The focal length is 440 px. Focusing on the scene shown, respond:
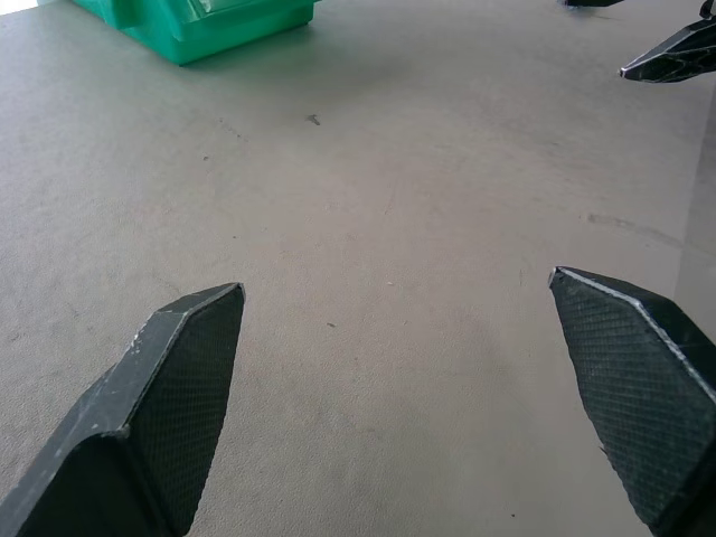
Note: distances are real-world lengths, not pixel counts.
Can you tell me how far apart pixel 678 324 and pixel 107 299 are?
0.449 ft

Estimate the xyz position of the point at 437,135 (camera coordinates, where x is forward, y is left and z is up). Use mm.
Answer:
(206, -37, 63)

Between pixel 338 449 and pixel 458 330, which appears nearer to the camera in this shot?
pixel 338 449

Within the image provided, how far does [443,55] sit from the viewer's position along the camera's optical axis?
264mm

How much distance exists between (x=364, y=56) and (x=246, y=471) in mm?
228

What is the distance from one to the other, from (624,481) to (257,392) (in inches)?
3.24

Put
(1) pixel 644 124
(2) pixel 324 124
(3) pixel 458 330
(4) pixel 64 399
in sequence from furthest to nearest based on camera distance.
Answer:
(1) pixel 644 124 > (2) pixel 324 124 > (3) pixel 458 330 > (4) pixel 64 399

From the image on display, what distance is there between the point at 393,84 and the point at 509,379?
17.3 centimetres

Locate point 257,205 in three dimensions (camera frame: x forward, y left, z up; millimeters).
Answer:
(161, 37, 24)

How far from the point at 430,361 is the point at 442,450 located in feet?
0.082

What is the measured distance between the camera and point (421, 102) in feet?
0.736

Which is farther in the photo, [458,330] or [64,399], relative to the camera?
[458,330]

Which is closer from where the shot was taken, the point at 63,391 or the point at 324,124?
the point at 63,391

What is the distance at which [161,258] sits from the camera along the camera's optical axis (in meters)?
0.140

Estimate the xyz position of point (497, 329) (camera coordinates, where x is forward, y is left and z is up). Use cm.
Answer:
(13.4, -4.2, -1.8)

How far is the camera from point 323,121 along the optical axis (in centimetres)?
20.3

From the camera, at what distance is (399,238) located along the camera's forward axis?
6.21 inches

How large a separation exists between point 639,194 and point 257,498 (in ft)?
0.631

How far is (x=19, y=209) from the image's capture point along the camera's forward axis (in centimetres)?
14.6

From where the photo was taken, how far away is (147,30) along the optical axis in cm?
21.6

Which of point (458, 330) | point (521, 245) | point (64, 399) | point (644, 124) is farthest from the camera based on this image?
point (644, 124)

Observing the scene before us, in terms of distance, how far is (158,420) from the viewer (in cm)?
6.2

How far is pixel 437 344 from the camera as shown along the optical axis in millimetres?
130
